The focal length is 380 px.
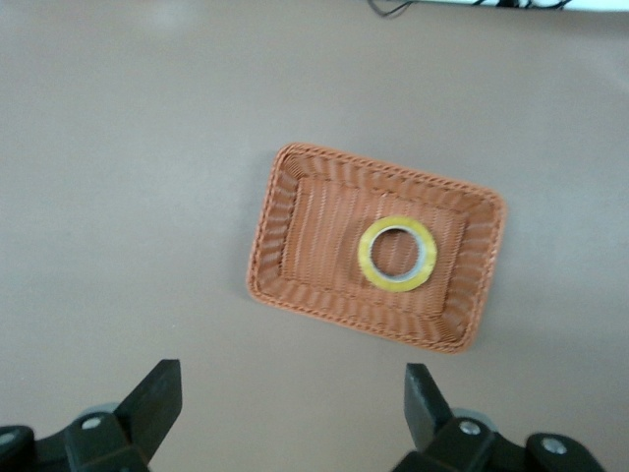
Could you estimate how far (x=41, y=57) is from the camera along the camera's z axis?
65.7 cm

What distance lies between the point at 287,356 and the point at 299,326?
0.053m

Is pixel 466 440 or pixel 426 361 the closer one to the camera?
pixel 466 440

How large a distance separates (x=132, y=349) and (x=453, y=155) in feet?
2.053

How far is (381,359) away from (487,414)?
7.42 inches

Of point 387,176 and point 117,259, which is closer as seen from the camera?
point 387,176

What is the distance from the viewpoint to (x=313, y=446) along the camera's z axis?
0.627 meters

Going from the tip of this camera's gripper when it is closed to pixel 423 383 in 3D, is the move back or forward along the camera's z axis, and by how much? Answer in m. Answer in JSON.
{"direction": "back", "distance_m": 0.033}

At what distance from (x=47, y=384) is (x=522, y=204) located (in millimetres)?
859

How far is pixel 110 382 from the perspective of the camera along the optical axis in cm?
65.5

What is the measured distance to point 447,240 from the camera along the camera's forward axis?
1.980ft

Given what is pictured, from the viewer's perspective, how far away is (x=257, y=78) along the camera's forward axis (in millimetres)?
626

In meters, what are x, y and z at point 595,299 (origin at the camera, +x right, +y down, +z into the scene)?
(0.432, 0.092, 0.587)

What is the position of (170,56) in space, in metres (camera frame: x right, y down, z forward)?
(-0.248, -0.310, 0.638)

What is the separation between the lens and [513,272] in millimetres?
598

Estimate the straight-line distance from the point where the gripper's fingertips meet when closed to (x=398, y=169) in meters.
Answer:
0.441

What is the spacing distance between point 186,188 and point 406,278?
0.389 metres

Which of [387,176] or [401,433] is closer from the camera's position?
[387,176]

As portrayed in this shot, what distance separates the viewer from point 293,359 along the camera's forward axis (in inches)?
24.76

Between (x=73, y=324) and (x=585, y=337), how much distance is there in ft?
2.781

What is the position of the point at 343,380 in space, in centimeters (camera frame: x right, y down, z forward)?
(4.2, 22.9, 62.3)

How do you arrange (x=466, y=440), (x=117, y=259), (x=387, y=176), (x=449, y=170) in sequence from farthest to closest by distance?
1. (x=117, y=259)
2. (x=449, y=170)
3. (x=387, y=176)
4. (x=466, y=440)

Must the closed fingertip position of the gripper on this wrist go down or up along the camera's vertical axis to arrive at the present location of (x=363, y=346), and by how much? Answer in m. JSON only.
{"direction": "down", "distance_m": 0.111}

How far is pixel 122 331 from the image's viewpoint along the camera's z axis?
65.2cm

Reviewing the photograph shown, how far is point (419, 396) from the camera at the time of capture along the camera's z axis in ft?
0.419

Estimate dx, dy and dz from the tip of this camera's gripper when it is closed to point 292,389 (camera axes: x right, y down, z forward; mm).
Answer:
(-31, 186, 465)

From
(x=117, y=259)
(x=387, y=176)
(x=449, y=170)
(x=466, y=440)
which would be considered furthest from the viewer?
(x=117, y=259)
